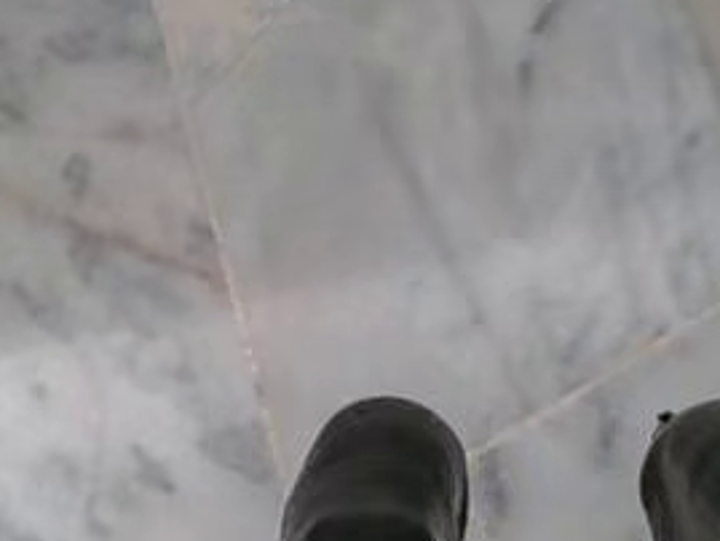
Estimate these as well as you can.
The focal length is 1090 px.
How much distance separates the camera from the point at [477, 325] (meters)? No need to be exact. 0.64
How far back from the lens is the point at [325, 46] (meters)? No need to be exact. 0.70
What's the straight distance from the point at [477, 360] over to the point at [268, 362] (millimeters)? 130
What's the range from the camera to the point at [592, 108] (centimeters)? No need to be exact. 65
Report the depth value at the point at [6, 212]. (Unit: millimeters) 729
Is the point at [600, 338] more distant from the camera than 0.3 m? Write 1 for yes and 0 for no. 1
